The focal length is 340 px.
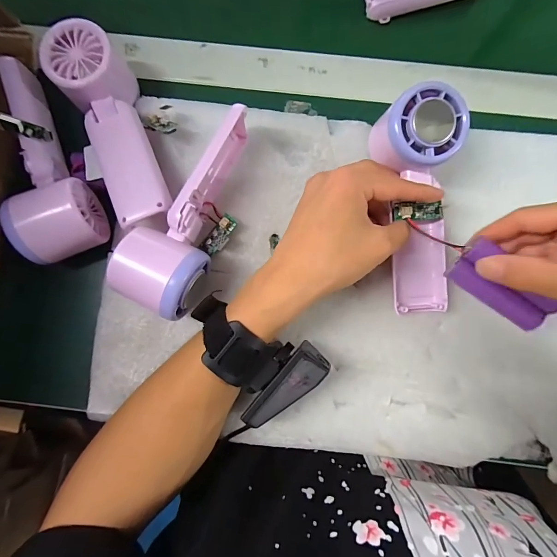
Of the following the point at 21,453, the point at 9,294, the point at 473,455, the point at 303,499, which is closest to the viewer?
the point at 303,499

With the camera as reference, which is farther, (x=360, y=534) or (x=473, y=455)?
(x=473, y=455)

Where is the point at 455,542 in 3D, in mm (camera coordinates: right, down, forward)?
(96, 143, 181)

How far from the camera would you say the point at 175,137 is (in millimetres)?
289

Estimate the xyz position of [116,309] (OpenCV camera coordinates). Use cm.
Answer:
(-13.2, 2.5, 27.3)

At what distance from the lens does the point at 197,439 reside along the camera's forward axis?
0.747 ft

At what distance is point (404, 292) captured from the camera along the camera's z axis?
0.915 feet

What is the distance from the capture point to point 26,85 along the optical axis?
0.898 feet

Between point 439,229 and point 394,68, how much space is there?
161mm

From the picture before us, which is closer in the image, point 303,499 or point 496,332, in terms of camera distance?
point 303,499

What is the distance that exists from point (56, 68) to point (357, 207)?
0.25 metres

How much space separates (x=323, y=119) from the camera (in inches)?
11.67

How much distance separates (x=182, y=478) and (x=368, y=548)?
125 millimetres

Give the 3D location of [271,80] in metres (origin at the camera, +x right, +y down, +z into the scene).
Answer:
(-0.006, -0.182, 0.309)

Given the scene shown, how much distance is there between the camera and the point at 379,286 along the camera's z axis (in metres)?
0.28

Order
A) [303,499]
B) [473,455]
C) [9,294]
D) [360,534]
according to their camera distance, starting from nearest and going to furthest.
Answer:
[360,534] < [303,499] < [473,455] < [9,294]

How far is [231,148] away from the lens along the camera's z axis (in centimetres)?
28.5

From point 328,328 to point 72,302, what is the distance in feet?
0.92

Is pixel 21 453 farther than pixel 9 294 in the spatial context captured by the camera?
Yes

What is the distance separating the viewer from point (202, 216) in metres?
0.28

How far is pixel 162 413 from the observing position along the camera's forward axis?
8.74 inches

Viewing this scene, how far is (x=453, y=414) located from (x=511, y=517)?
78mm

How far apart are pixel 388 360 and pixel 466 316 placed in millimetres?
75
